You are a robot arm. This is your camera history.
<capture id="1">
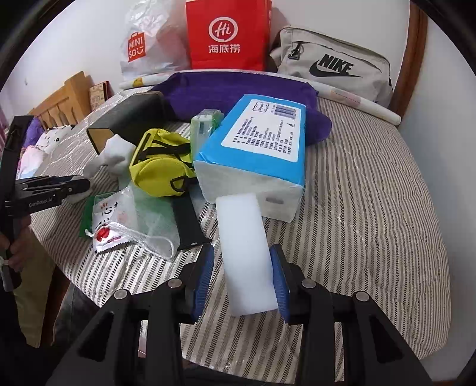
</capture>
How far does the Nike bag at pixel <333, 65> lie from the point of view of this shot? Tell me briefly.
The camera is 32.7 centimeters from the Nike bag at pixel <333, 65>.
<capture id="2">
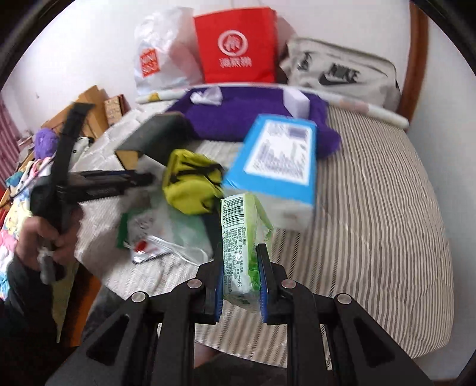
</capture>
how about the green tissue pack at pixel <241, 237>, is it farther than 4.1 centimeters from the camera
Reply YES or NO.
YES
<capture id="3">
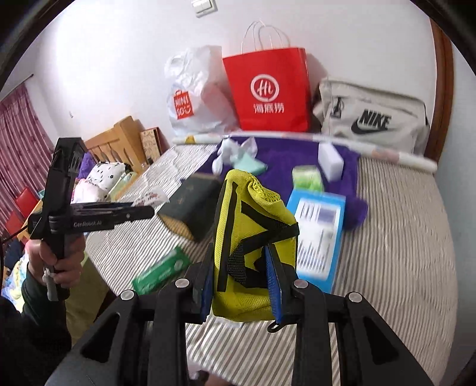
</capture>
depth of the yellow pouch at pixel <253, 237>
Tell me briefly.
The camera is 12.1 centimeters from the yellow pouch at pixel <253, 237>.
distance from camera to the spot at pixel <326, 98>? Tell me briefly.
I'd estimate 41.4 centimeters.
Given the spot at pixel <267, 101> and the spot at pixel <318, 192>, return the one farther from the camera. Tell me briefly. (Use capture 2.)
The spot at pixel <267, 101> is the more distant one.
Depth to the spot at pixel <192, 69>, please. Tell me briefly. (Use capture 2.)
Estimated at 47.1 centimeters.
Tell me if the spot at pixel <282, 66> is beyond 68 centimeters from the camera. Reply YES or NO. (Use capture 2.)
NO
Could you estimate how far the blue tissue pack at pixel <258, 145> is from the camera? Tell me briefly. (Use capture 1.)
The depth is 14.6 centimeters.
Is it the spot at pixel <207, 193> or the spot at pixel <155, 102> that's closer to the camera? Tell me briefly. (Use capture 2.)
Should be the spot at pixel <207, 193>.
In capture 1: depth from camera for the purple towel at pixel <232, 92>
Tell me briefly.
Around 35.6 centimeters.
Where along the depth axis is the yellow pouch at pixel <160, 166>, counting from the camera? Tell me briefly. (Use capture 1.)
15.3 centimeters or so.
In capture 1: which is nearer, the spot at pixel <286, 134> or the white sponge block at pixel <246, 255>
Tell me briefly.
The white sponge block at pixel <246, 255>.
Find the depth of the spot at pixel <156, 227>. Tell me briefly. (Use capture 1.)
About 16.4 centimeters from the camera.
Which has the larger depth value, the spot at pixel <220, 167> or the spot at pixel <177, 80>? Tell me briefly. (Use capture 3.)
The spot at pixel <177, 80> is the more distant one.
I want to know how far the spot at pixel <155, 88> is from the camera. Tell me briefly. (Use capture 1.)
32.5 centimeters or so.
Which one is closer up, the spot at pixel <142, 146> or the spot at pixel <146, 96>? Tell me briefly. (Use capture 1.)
Going with the spot at pixel <142, 146>.
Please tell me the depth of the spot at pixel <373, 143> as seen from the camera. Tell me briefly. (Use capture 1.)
Close to 27.9 centimeters.
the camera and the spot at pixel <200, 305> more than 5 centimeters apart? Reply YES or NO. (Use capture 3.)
YES
